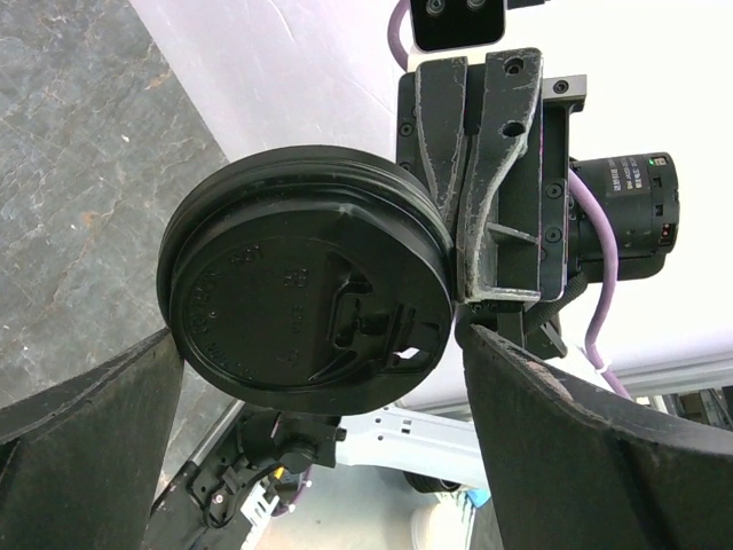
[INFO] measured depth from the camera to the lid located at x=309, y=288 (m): 0.124
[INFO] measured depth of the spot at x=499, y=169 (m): 0.172
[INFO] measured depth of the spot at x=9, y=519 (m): 0.063
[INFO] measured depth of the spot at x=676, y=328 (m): 0.714
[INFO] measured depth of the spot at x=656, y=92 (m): 0.579
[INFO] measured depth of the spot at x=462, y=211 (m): 0.155
